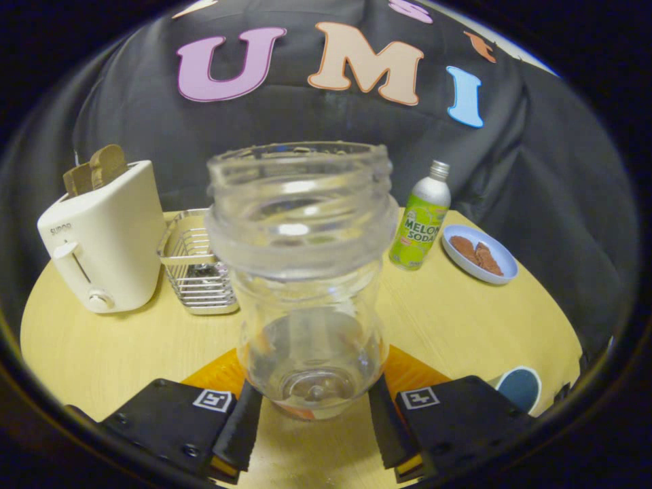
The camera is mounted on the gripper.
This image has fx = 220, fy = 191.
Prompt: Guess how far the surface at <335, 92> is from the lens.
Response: The camera is 18.3in from the surface at <335, 92>.

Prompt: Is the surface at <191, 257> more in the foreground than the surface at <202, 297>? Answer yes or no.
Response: Yes.

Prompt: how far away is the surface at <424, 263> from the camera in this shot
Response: Around 14.6in.

